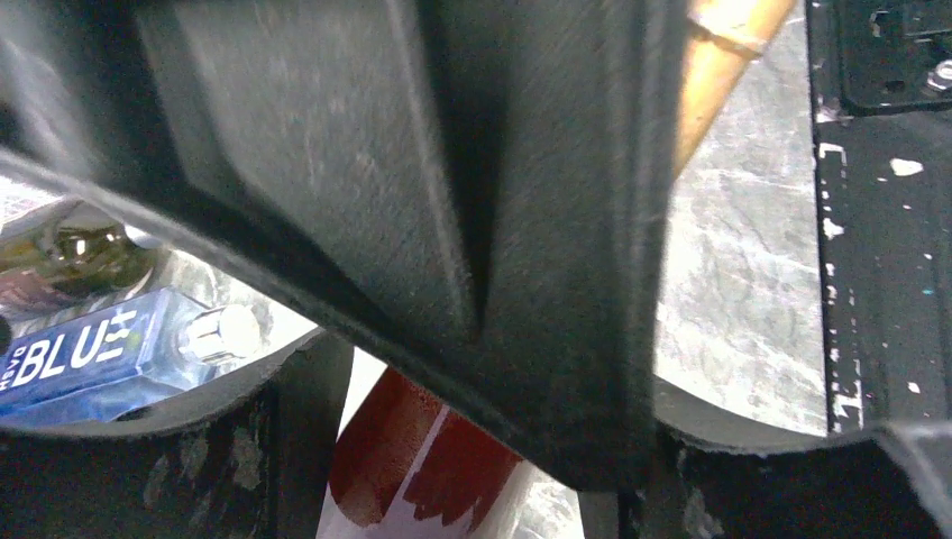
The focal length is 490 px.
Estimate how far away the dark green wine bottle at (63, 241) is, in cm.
34.1
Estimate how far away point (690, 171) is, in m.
0.26
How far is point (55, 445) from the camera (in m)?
0.04
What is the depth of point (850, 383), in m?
0.21
